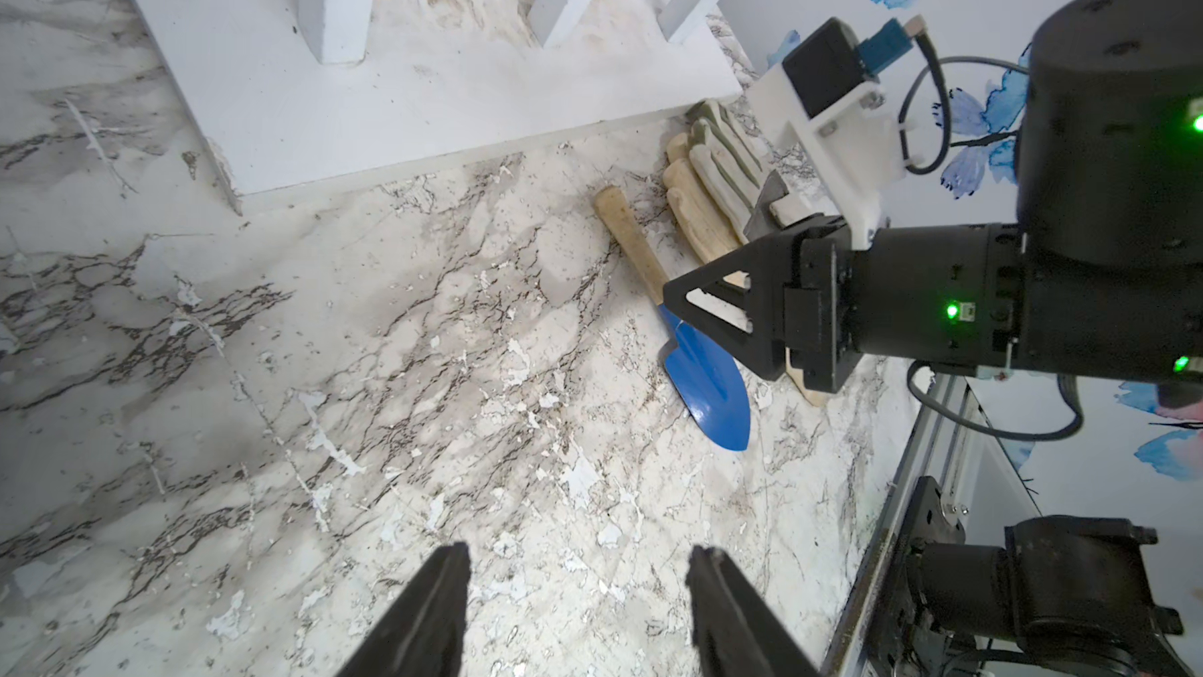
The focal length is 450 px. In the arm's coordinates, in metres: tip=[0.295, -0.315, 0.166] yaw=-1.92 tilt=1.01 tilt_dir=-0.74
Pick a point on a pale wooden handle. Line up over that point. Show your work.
Pale wooden handle: at (614, 211)
Going straight down, the gripper lands at: (414, 551)
Offset right in the image ~ 0.108 m
Offset up in the image ~ 0.207 m
Image right, in the arm's axes = (cos(yaw), sin(yaw)) = (cos(-1.92), sin(-1.92)) = (-0.342, -0.940)
Image up, in the arm's axes = (-sin(yaw), cos(yaw)) = (0.940, -0.342)
Move = offset right * image right + offset up * image up = 0.108 * (-0.342, -0.940) + 0.207 * (0.940, -0.342) = (0.158, -0.172) m
Target = tip + move = (0.295, -0.315) + (0.158, -0.172) = (0.453, -0.487) m
Distance to move = sqrt(0.158**2 + (-0.172)**2) = 0.234 m
Lined up already (within 0.02 m)? 0.234 >= 0.02, so no
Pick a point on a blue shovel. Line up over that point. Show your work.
Blue shovel: at (703, 373)
Going straight down, the gripper lands at: (414, 551)
Offset right in the image ~ 0.193 m
Offset up in the image ~ 0.108 m
Image right, in the arm's axes = (cos(yaw), sin(yaw)) = (cos(-1.92), sin(-1.92)) = (-0.342, -0.940)
Image up, in the arm's axes = (-sin(yaw), cos(yaw)) = (0.940, -0.342)
Move = offset right * image right + offset up * image up = 0.193 * (-0.342, -0.940) + 0.108 * (0.940, -0.342) = (0.036, -0.218) m
Target = tip + move = (0.295, -0.315) + (0.036, -0.218) = (0.331, -0.533) m
Distance to move = sqrt(0.036**2 + (-0.218)**2) = 0.221 m
Lined up already (within 0.02 m)? 0.221 >= 0.02, so no
